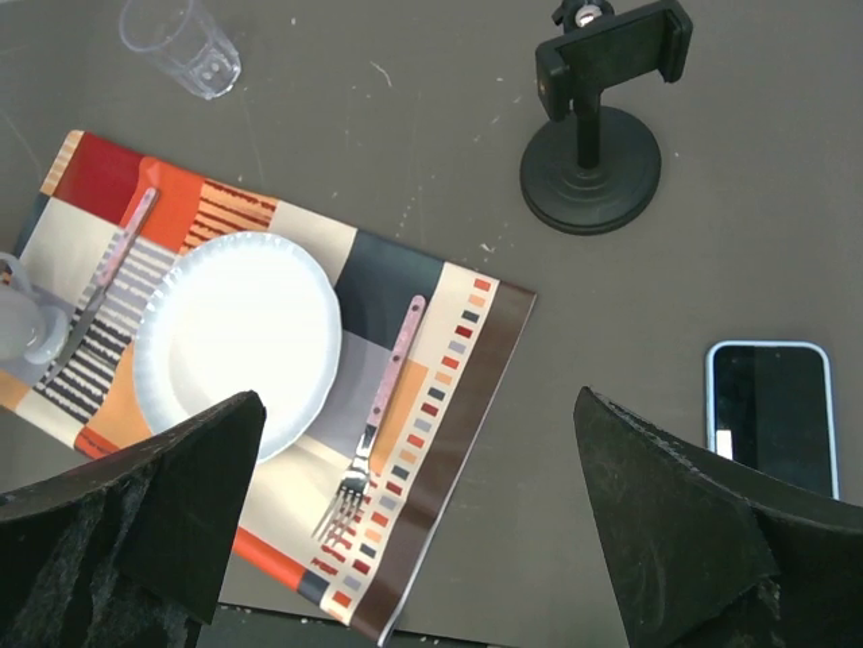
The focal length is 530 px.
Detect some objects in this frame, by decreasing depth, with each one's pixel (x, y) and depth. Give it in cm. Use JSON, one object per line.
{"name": "knife with pink handle", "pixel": [104, 278], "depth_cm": 55.8}
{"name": "clear drinking glass", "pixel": [181, 38], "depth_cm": 50.2}
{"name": "white plate", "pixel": [244, 311], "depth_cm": 48.6}
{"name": "colorful patterned placemat", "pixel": [464, 346], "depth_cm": 44.1}
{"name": "fork with pink handle", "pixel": [348, 498], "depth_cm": 43.8}
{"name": "black phone holder stand", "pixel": [593, 168], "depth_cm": 42.2}
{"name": "black smartphone", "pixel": [770, 409], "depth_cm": 36.5}

